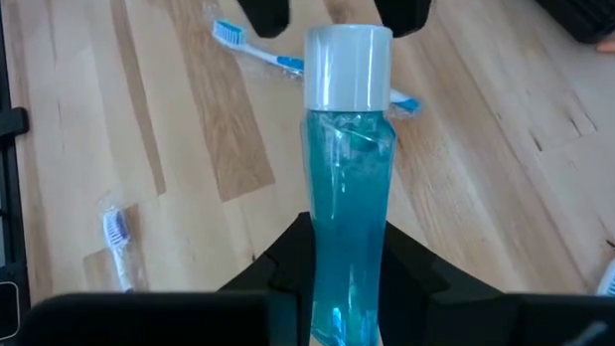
the white cap seen at (x=349, y=67) camera range (inches) = 3
real distance the white cap seen at (x=349, y=67) to the point at (x=119, y=162) (inches) = 11
deeper object, the point at (x=322, y=309) vs the point at (x=43, y=293) = point at (x=43, y=293)
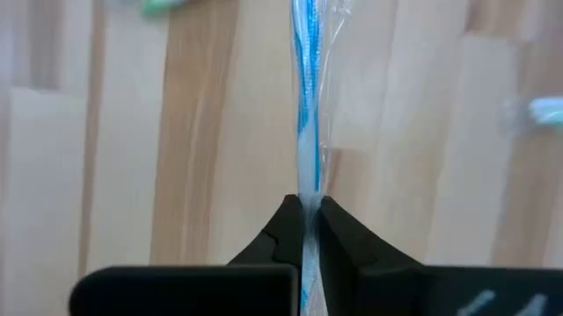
the point at (x=474, y=53) camera range (inches) = 7
real distance the point at (x=98, y=17) to the point at (x=157, y=157) (inches) = 3
